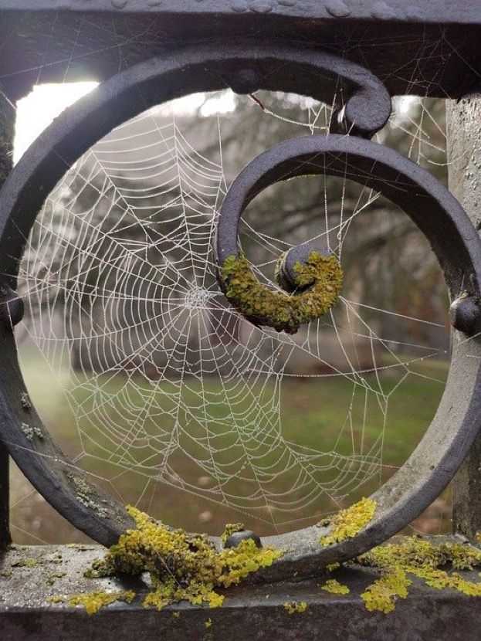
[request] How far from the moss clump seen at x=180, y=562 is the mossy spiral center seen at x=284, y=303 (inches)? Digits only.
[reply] 4.0
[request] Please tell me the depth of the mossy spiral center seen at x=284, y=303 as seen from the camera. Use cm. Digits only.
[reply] 29.5
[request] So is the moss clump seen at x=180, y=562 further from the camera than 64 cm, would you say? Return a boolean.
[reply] False
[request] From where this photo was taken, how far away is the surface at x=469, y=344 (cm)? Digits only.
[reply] 31.7
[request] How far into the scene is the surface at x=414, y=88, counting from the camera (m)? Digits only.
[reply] 0.336
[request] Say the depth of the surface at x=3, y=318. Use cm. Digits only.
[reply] 30.4
